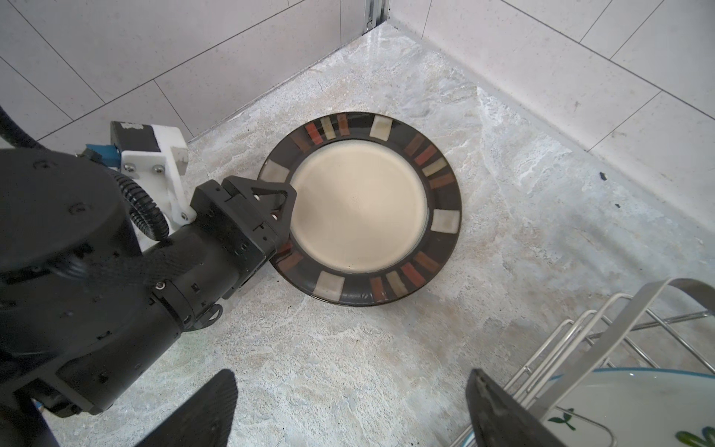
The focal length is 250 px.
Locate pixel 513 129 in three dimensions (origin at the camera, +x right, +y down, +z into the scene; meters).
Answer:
(0.225, -0.135, 0.336)

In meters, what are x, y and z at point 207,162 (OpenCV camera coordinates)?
(-0.181, -0.091, 0.325)

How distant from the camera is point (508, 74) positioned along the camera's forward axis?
0.352 meters

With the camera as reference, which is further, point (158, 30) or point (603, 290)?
point (158, 30)

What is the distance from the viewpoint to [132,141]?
6.72 inches

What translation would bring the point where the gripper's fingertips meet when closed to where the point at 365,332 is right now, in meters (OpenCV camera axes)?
(0.019, 0.037, 0.153)

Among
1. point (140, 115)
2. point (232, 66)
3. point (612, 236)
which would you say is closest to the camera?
point (612, 236)

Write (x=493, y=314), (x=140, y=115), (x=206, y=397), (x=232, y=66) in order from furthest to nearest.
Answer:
(x=232, y=66)
(x=140, y=115)
(x=493, y=314)
(x=206, y=397)

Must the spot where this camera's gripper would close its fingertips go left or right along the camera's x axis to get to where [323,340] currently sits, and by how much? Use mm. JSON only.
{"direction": "left", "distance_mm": 23}

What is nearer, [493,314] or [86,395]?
[86,395]

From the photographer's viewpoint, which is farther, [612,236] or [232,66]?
[232,66]

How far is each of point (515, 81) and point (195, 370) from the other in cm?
50.9

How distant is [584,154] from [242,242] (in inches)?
16.43

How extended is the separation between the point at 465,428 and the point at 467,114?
34.5 centimetres

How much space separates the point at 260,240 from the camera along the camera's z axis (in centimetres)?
17.6

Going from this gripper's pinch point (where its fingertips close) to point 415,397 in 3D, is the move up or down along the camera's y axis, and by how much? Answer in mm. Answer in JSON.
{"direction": "down", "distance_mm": 85}

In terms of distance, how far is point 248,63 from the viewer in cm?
37.2

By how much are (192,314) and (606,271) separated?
0.391 meters

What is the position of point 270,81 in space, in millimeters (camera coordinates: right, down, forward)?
(-125, -238, 411)

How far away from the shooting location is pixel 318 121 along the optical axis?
31.0 centimetres

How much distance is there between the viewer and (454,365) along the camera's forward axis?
9.35 inches

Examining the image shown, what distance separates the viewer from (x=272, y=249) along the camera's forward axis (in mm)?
184

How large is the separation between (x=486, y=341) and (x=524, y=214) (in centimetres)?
14.6

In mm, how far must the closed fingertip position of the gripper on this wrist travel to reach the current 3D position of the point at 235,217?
127

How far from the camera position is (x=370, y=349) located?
0.242 metres

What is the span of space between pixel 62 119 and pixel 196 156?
134 millimetres

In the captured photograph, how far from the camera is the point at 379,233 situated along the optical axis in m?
0.275
